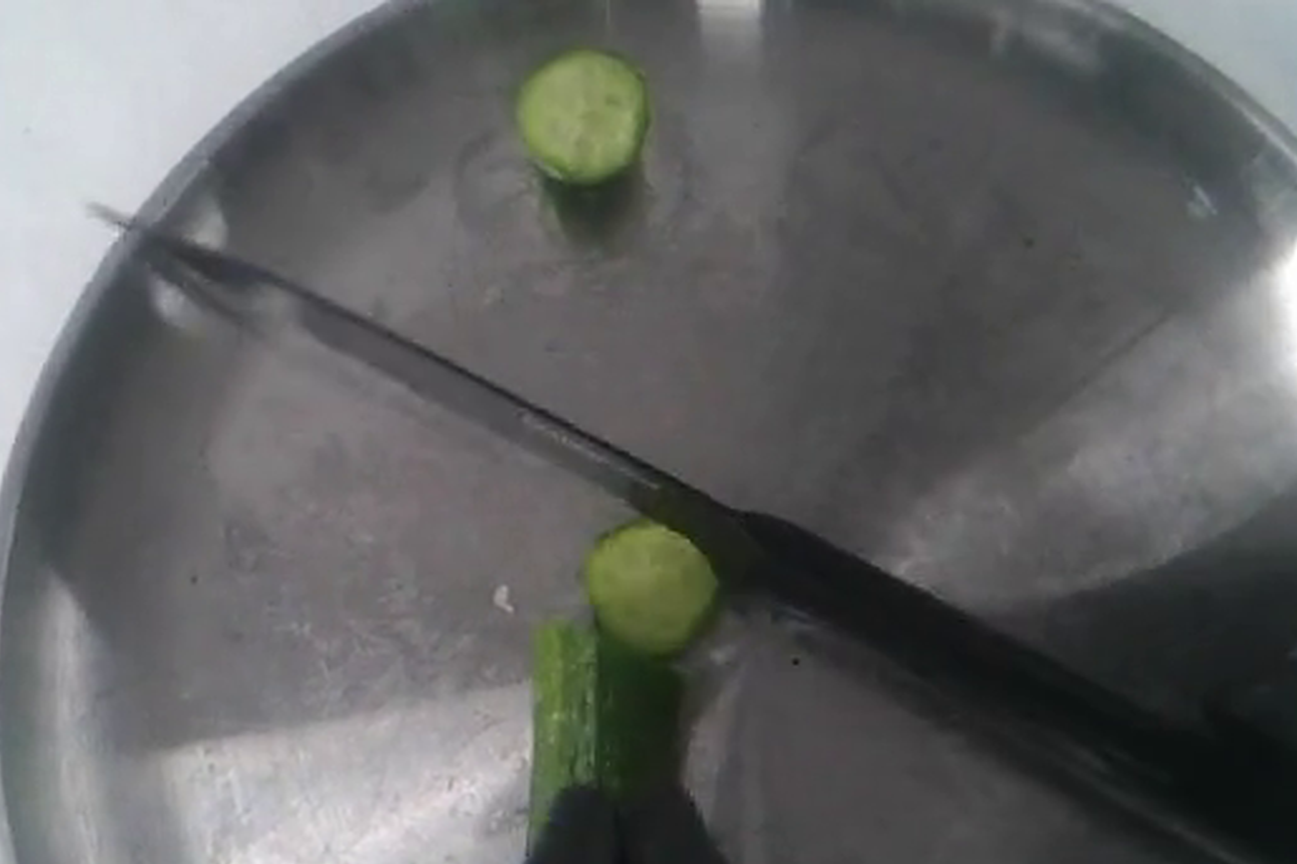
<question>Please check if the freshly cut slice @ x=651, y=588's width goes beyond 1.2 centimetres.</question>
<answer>Yep</answer>
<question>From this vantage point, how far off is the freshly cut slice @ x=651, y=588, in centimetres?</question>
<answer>Approximately 20.4 centimetres</answer>
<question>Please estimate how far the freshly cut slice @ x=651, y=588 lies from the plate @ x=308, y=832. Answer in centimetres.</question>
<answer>Approximately 7.2 centimetres</answer>
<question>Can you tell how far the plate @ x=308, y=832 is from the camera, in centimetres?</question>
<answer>Approximately 21.1 centimetres</answer>
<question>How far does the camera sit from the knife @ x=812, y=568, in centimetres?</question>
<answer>Approximately 21.8 centimetres</answer>
